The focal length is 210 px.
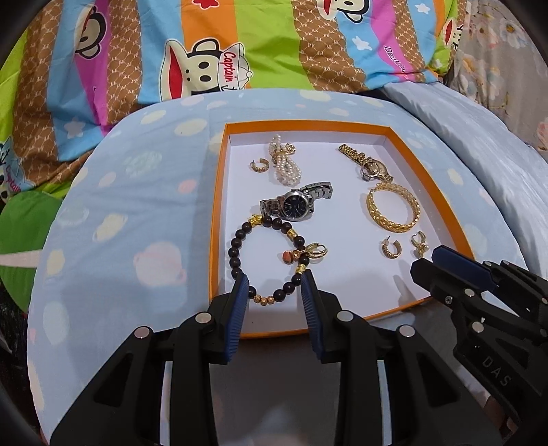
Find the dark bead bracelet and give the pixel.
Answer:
(265, 256)

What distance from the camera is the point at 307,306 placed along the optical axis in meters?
0.099

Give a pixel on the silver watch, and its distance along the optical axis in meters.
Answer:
[296, 204], 0.165 meters

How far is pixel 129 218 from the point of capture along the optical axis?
171mm

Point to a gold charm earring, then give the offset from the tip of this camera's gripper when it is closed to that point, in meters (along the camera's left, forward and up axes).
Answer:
[313,252], offset (-0.030, 0.022, 0.013)

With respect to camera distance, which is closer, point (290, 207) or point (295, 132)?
point (290, 207)

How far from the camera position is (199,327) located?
0.070 metres

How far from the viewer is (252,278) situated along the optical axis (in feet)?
0.471

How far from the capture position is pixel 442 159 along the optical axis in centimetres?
25.5

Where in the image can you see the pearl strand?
(286, 165)

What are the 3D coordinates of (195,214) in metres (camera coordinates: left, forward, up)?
(0.069, 0.175, 0.007)

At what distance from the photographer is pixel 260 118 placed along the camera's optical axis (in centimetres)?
28.1

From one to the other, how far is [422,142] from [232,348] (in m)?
0.390

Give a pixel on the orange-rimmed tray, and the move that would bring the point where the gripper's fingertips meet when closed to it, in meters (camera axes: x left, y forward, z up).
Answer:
[219, 192], offset (0.044, 0.039, 0.060)

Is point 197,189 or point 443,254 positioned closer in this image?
point 443,254

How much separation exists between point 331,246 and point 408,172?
14.2cm

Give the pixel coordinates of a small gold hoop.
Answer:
[259, 165]

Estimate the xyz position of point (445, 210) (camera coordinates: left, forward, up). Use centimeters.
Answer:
(-16.6, 15.4, 1.2)

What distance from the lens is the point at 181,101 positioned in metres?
0.336

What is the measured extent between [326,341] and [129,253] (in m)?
0.167

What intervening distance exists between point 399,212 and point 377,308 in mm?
102

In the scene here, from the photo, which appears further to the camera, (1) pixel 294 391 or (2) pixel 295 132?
(2) pixel 295 132

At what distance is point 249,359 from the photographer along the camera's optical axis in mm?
110
